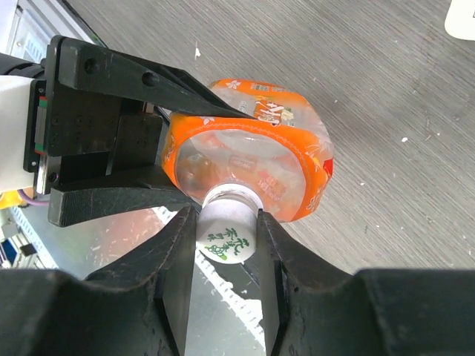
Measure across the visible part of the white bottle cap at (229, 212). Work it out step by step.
Real size ≈ 3.8 cm
Opposite edges: (221, 262), (235, 184)
Size in pixels = √((235 − 221)² + (262 − 184)²) = 79 px
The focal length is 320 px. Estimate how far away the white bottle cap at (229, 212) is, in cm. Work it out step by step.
Distance from the camera = focal length × real size ÷ size in pixels = 320 × 3.8 ÷ 79 = 15.4 cm
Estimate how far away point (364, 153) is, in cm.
34.4
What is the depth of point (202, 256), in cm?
48.6
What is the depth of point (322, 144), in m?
0.199
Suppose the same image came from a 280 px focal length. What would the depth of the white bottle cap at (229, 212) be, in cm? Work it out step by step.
Distance from the camera = focal length × real size ÷ size in pixels = 280 × 3.8 ÷ 79 = 13.5 cm
